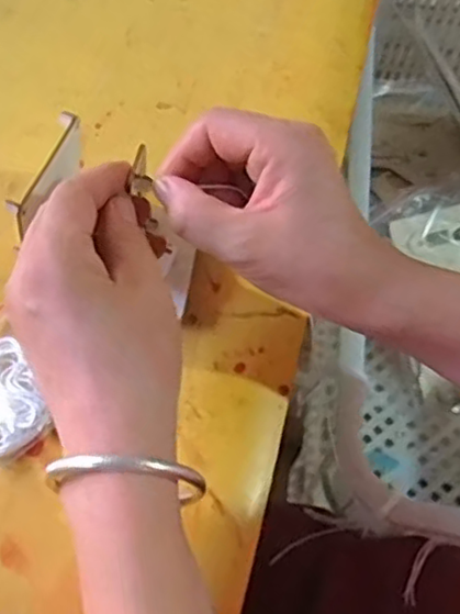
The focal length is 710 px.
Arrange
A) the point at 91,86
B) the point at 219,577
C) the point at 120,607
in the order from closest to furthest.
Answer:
1. the point at 120,607
2. the point at 219,577
3. the point at 91,86

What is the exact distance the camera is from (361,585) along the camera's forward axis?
51.9 centimetres

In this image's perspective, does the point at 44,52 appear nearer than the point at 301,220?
No

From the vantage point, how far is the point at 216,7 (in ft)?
1.80

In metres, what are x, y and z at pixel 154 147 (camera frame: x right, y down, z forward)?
(-0.053, -0.112, 0.488)

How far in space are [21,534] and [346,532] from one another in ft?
0.81

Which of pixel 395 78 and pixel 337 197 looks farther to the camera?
pixel 395 78

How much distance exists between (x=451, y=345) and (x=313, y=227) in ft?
0.28

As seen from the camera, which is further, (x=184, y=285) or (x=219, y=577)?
(x=184, y=285)

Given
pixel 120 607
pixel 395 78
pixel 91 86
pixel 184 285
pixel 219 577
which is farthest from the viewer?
pixel 395 78

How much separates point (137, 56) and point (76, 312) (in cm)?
29.8

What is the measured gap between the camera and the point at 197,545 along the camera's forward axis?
1.231 feet

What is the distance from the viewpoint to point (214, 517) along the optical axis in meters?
0.39

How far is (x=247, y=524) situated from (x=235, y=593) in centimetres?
3.4

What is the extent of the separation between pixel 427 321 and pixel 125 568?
0.554 ft

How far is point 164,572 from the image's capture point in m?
0.29

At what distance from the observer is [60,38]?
20.63 inches

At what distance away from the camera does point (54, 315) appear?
293mm

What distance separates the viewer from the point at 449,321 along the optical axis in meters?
0.34

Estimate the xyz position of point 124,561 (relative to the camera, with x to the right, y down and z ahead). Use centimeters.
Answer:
(-4.2, 9.8, 28.9)

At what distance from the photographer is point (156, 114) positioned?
499 mm

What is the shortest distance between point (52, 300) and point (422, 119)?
75.4cm

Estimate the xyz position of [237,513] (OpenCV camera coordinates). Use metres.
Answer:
(0.003, 0.108, 0.398)
